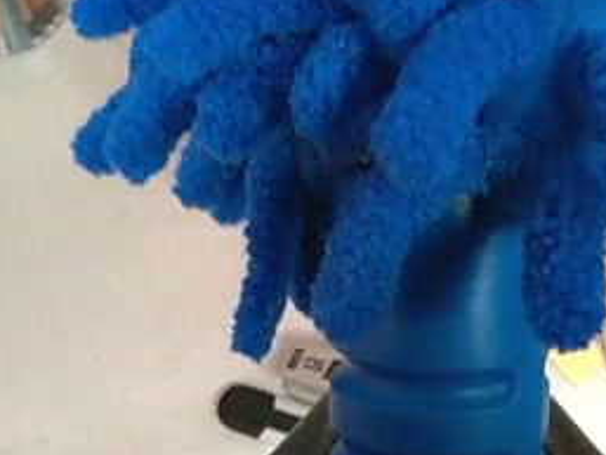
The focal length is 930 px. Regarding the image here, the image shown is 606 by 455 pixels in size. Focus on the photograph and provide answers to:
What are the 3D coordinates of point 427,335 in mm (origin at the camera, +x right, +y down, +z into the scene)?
(13, 11, 97)

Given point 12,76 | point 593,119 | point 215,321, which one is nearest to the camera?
point 593,119

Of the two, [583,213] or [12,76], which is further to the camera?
[12,76]

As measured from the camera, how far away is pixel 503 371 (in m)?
0.10

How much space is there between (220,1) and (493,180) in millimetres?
32

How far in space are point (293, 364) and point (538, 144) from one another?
17.62 inches

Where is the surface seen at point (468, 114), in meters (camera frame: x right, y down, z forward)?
(0.015, -0.010, 0.081)

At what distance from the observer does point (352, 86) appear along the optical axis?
8.8 cm

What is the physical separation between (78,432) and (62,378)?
1.44 inches

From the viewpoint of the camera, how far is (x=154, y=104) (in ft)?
0.33

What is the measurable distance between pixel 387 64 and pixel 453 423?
38 mm

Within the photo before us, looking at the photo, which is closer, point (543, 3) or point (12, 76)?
point (543, 3)

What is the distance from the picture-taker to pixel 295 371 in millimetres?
524

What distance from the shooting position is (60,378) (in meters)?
0.59

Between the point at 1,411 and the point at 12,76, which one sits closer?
the point at 1,411

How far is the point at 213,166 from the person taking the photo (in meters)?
0.11

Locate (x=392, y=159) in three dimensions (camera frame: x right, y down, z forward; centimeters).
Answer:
(0.8, -0.6, 8.1)

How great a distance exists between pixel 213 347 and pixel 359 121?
0.50m

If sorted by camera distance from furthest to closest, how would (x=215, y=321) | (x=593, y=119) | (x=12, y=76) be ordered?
(x=12, y=76) → (x=215, y=321) → (x=593, y=119)

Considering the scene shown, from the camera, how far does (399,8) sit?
8.5 cm

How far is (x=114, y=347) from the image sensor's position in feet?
1.93

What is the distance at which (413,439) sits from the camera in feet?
0.32

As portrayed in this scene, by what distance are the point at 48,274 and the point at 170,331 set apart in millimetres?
92
